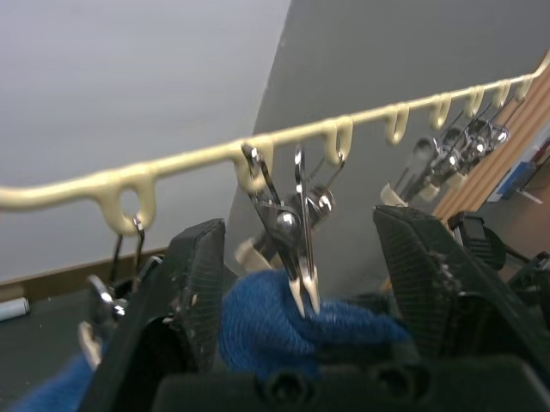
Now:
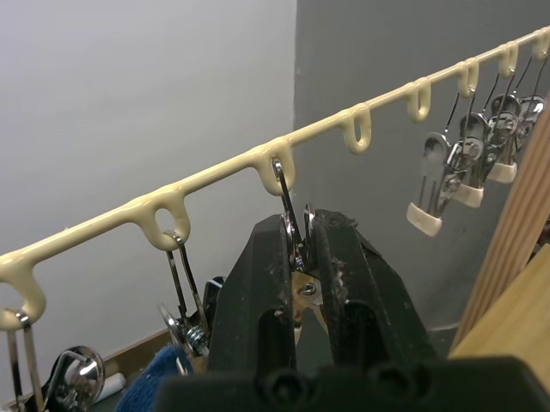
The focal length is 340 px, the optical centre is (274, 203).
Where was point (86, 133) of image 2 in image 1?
[45, 33]
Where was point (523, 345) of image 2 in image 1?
hidden
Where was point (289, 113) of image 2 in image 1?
[263, 79]
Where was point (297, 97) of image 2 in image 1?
[276, 66]
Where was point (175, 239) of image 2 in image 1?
moved
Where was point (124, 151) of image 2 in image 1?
[84, 66]
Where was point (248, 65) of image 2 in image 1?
[237, 18]
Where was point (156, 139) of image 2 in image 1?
[123, 64]
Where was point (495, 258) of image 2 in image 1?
hidden
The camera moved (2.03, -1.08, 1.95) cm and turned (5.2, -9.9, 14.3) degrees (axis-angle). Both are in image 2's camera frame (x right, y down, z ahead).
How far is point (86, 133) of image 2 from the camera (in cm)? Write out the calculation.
Match in image 1: (45, 33)
Lens distortion: small
Without the rotation = (45, 33) rotated by (-5.2, 9.9, -14.3) degrees = (101, 130)
Parallax in x = 101 - 86 = 15 px
Pixels from centre = 101 - 274 = -173 px
Depth = (focal length * move right - pixels from centre * move ahead) / parallax = (340 * 2.03 - (-173) * 1.95) / 15 = (690.2 - (-337.35)) / 15 = 1027.55 / 15 = 68.5 cm
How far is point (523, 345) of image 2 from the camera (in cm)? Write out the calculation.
Match in image 1: hidden, so can't triangulate
Depth ~ 32.6 cm
